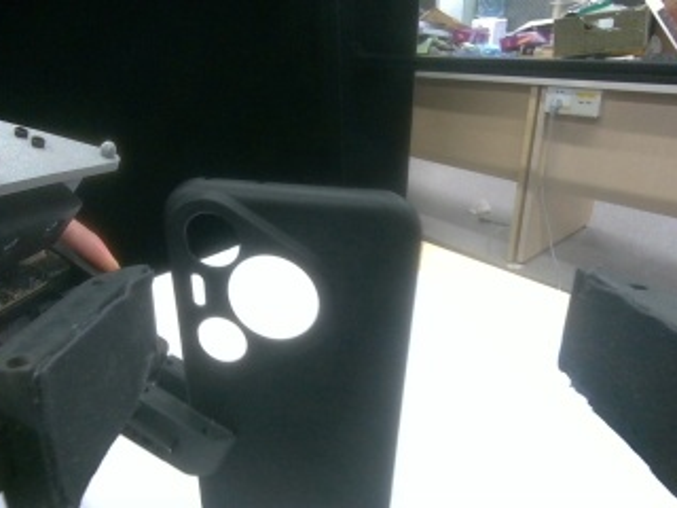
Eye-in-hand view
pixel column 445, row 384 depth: 35cm
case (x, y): column 301, row 358
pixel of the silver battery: Silver battery not found
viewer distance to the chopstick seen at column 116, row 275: No chopstick in view
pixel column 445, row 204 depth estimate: 246cm
